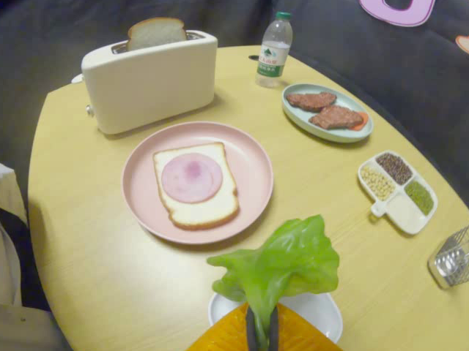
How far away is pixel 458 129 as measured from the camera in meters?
0.38

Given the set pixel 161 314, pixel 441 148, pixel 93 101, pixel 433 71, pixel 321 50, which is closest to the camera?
pixel 161 314

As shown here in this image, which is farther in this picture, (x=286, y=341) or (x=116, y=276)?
(x=116, y=276)

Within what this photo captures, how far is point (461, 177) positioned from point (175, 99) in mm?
684

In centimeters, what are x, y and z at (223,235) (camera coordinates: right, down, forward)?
(-1.4, 7.8, 26.7)

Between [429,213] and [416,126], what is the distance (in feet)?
1.11

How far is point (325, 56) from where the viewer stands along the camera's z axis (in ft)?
2.25

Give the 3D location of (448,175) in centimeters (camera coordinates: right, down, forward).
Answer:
(55.3, -3.1, 44.6)

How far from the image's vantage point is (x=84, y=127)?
41.2cm

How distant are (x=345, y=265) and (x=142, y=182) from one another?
0.30 m

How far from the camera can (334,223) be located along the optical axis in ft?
1.02

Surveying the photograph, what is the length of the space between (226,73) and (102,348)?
685mm

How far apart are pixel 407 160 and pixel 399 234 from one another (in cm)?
22.2

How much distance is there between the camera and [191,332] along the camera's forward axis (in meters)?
0.20

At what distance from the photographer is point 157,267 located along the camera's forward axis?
0.824 ft

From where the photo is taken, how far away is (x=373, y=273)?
0.854ft

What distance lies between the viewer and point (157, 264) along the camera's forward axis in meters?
0.25

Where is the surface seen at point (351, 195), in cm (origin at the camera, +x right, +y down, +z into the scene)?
(18.2, 3.2, 34.4)

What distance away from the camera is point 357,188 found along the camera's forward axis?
35.3 cm

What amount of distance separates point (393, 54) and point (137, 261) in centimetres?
76.8

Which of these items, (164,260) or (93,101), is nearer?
(164,260)

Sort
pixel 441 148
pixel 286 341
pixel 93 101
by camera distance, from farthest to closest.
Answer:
pixel 441 148
pixel 93 101
pixel 286 341

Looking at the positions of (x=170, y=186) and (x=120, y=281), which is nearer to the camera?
(x=120, y=281)
